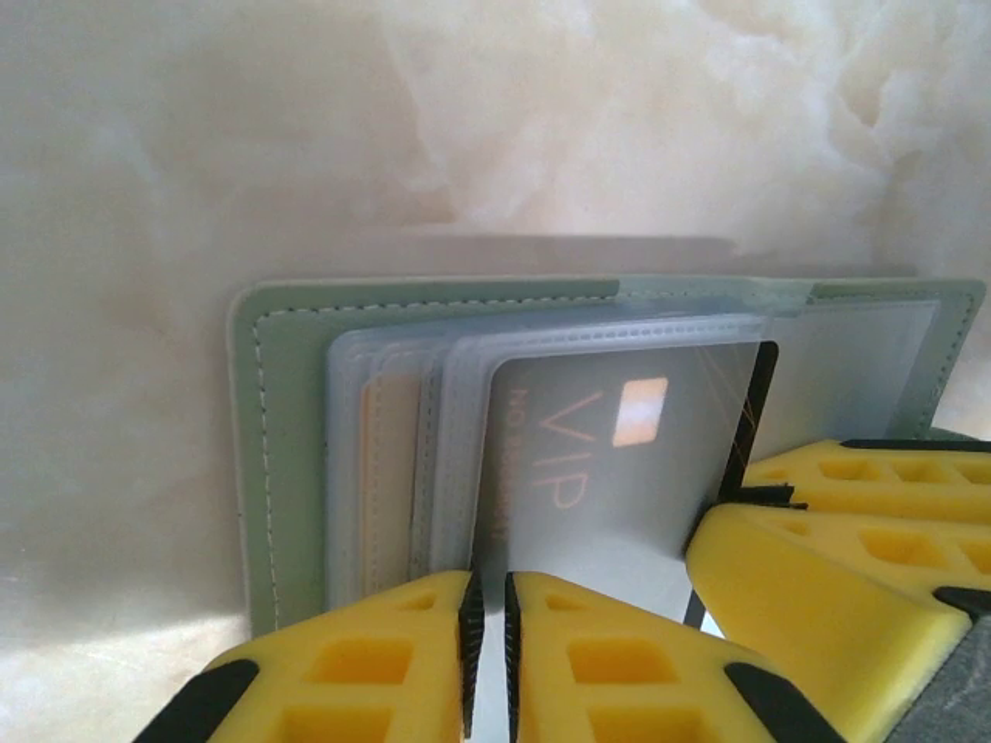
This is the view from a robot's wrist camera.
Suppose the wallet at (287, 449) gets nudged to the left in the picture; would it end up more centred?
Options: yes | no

no

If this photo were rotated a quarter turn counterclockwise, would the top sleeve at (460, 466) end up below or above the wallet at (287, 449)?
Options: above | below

above

